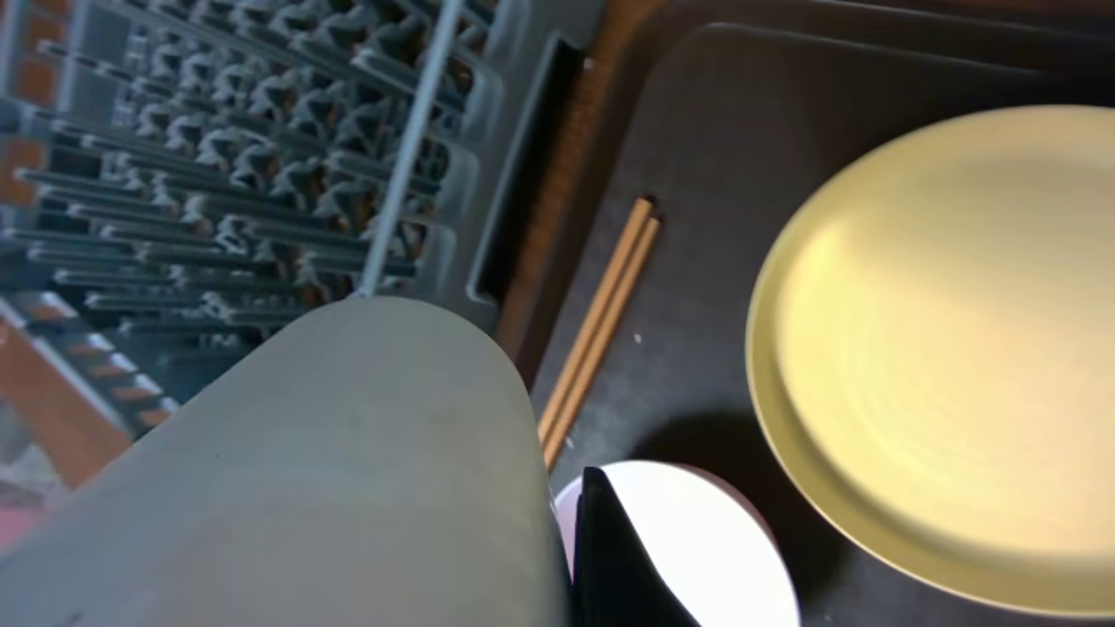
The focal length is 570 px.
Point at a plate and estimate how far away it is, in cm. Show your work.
Position in the image: (931, 319)
Endpoints: (931, 128), (931, 582)
Apparent size = 582 - 128 = 454 px
Physical size ~ 18.1 cm
Depth = focal length * physical size / apparent size = 570 * 18.1 / 454 = 22.7 cm
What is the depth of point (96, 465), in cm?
58.0
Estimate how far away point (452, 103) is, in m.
0.27
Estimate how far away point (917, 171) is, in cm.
23.6
